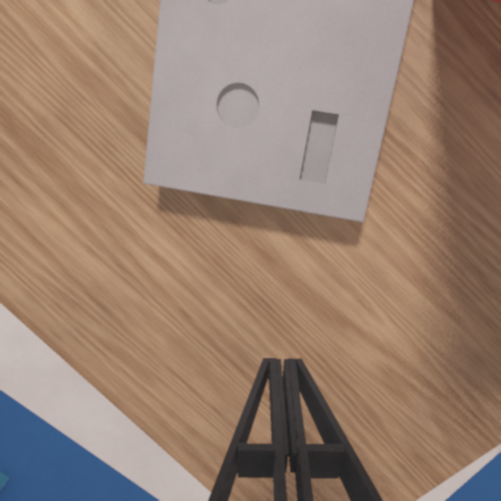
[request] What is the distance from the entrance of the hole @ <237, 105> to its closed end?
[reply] 0.4 cm
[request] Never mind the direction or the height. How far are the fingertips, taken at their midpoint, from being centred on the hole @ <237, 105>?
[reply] 7.1 cm
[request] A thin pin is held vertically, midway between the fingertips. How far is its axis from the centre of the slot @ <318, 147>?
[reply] 5.0 cm
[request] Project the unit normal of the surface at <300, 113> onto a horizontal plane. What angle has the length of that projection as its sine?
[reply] 0°
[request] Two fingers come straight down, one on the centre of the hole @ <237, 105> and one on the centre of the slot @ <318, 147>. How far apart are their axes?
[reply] 3.7 cm
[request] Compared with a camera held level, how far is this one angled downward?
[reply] 74°
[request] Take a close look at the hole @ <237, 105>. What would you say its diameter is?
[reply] 1.8 cm
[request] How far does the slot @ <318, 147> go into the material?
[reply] 0.7 cm
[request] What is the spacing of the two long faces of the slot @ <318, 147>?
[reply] 1.1 cm
